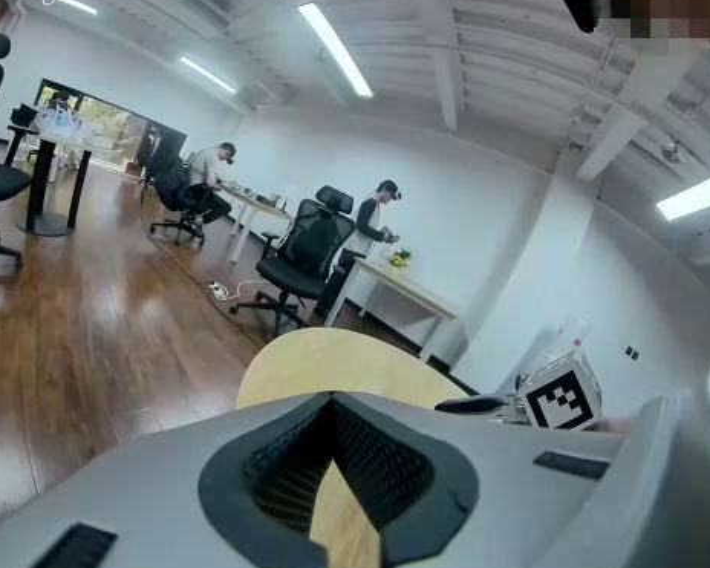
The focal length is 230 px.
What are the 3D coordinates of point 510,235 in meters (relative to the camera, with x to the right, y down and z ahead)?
(1.608, -0.483, 2.155)

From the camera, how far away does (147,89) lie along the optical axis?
2.31 meters

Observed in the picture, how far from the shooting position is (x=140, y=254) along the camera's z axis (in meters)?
1.42

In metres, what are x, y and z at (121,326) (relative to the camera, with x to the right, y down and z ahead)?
(-1.173, 0.241, 0.842)

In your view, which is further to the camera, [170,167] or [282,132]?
[282,132]

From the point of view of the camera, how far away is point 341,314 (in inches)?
102.06

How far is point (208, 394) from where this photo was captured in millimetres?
887

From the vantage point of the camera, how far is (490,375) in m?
2.13

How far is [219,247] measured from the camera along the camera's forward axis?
2466 mm

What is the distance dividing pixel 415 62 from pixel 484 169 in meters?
1.34

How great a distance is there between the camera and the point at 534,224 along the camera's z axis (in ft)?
6.67

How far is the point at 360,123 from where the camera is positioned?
279.2 cm

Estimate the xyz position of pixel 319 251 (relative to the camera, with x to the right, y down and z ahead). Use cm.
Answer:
(-28.4, -25.5, 180.2)

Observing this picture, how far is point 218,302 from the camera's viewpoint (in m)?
1.52

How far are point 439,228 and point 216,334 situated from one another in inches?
92.03

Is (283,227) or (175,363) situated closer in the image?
(175,363)

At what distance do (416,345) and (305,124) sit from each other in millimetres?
3634

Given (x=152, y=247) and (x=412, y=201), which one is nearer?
(x=152, y=247)

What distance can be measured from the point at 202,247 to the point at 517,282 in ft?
10.69

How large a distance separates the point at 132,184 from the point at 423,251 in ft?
15.61

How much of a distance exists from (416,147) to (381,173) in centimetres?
53.3

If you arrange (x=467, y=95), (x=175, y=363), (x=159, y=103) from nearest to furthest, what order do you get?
(x=175, y=363)
(x=467, y=95)
(x=159, y=103)

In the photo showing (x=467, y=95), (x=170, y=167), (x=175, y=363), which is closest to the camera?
(x=175, y=363)
